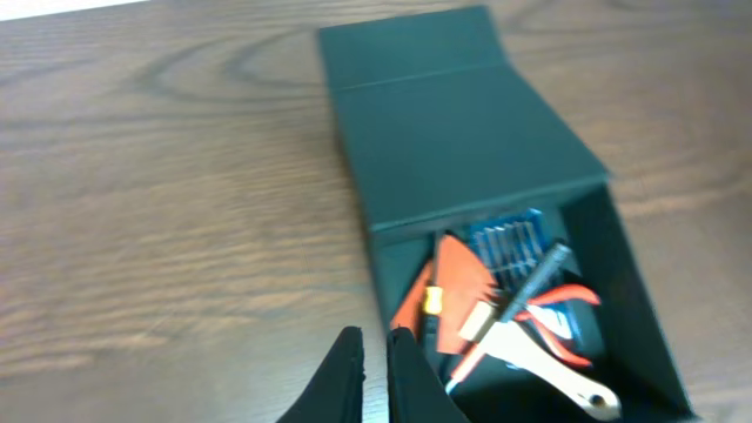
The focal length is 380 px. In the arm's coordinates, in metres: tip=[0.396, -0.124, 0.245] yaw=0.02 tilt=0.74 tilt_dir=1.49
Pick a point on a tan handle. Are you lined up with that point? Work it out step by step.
Tan handle: at (508, 344)
Going straight down, the gripper lands at: (349, 327)
Gap right in the image: about 0.128 m
Gap up in the image: about -0.013 m
Image right, in the arm's axes = (cos(yaw), sin(yaw)) = (cos(0.02), sin(0.02)) = (1.000, 0.020)
Image up, in the arm's axes = (-sin(yaw), cos(yaw)) = (-0.020, 1.000)
Move = gap right * image right + gap up * image up = 0.128 * (1.000, 0.020) + (-0.013) * (-0.020, 1.000) = (0.128, -0.010) m
Goal = tip + move = (0.396, -0.124) + (0.128, -0.010) = (0.524, -0.134) m
Distance to move = sqrt(0.128^2 + (-0.010)^2) = 0.128 m
Lined up (within 0.02 m)? 0.128 >= 0.02, so no
